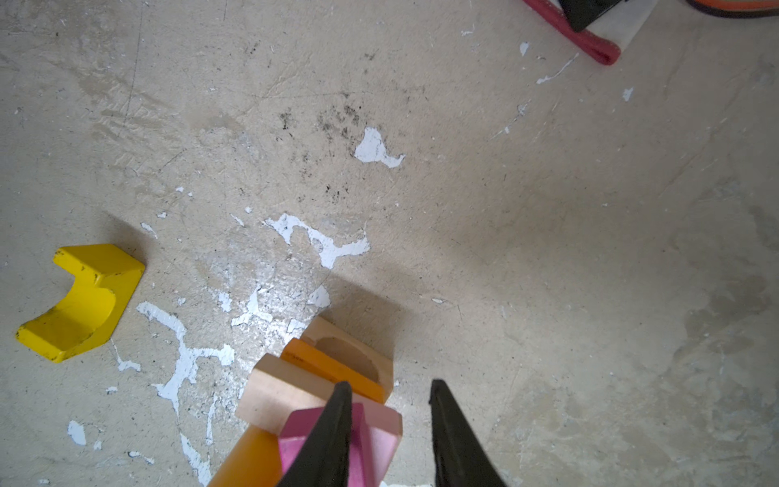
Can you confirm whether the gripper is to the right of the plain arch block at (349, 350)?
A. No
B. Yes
B. Yes
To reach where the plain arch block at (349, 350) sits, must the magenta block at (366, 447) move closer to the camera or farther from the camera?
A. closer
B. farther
B. farther
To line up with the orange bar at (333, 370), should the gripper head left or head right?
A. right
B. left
B. left
